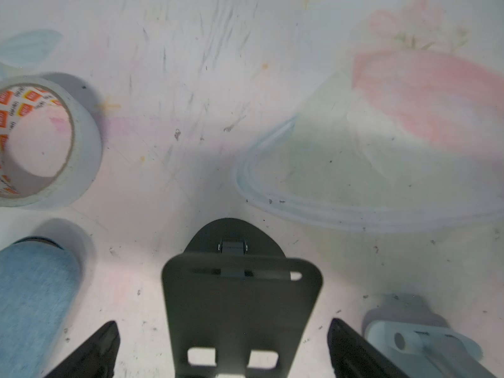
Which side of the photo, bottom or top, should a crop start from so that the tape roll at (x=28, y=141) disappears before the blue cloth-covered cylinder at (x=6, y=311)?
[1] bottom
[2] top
2
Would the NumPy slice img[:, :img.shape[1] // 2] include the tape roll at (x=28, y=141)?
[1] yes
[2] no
1
